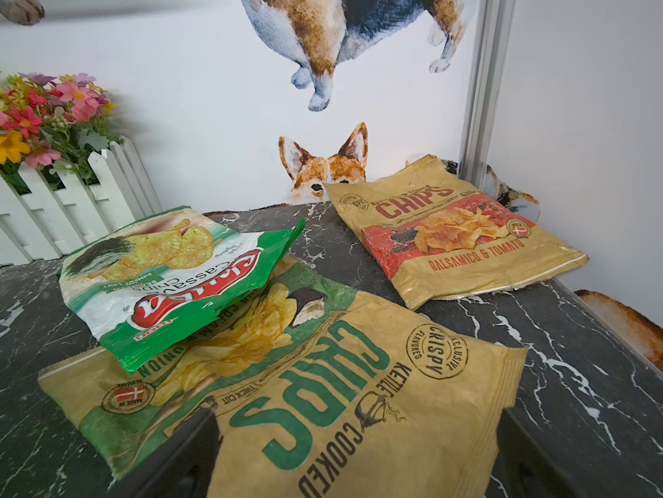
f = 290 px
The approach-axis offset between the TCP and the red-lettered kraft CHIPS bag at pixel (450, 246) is 241 millimetres.
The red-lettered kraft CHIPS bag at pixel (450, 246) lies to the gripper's right.
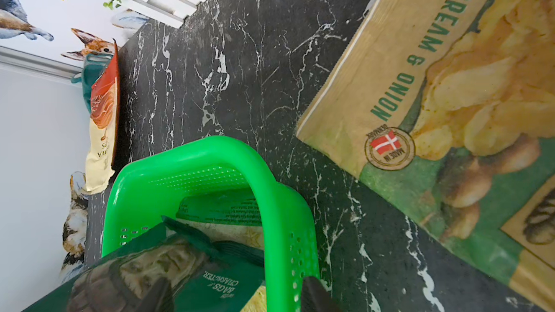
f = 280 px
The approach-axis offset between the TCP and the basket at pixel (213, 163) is 126 millimetres.
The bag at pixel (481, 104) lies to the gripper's right.
